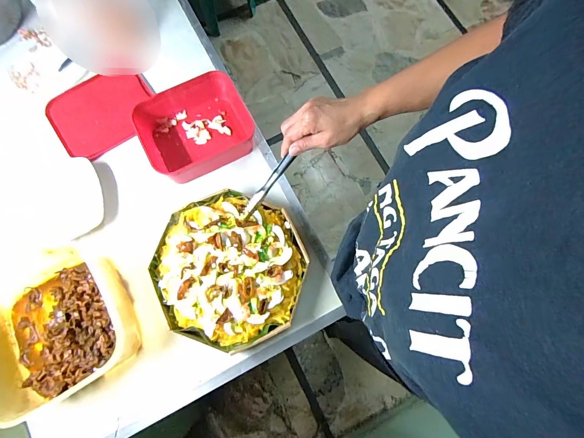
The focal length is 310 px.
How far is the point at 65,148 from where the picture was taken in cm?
60.0

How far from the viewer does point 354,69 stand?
1494mm

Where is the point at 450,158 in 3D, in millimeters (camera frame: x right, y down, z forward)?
(113, -43, 228)

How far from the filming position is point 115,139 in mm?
611

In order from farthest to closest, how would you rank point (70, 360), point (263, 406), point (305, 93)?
point (305, 93) > point (263, 406) > point (70, 360)

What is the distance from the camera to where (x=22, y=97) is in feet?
2.08

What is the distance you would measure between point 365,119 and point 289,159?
0.395 ft

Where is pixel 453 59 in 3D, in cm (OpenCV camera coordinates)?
(18.7, -18.5, 37.2)

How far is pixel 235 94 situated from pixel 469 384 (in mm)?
613

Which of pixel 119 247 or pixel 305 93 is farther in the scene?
pixel 305 93

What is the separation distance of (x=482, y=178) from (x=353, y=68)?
1472mm

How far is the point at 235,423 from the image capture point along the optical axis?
115.1 centimetres

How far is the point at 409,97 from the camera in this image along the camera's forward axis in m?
0.39

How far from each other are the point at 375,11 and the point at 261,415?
73.17 inches

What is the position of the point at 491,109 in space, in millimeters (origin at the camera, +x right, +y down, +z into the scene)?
(129, -71, 208)

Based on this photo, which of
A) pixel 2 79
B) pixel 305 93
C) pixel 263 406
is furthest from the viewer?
pixel 305 93

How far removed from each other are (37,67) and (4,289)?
0.46m

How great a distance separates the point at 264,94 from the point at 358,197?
66.7 centimetres

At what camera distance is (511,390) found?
0.492ft

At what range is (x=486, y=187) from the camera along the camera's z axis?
0.20 metres

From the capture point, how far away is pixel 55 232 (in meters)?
0.56

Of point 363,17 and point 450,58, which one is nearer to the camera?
point 450,58

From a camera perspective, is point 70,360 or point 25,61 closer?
point 70,360
